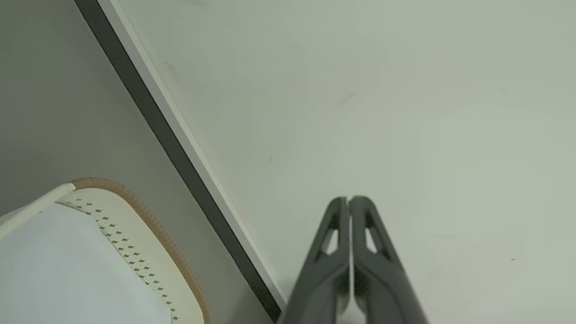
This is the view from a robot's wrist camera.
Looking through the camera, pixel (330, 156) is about 646 millimetres away.
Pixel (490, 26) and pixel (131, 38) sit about 563 millimetres from each other.
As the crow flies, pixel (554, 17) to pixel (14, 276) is 723 millimetres.
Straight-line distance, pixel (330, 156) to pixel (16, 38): 487 millimetres.
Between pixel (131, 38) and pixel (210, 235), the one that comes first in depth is pixel (131, 38).
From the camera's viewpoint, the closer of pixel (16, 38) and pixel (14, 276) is pixel (14, 276).
